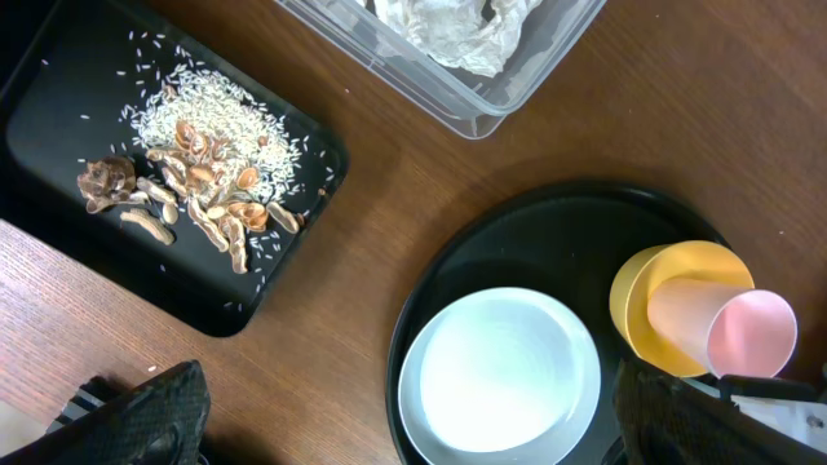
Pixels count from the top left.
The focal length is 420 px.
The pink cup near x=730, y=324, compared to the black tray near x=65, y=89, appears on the right side in the image.
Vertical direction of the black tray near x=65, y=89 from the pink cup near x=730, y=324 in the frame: up
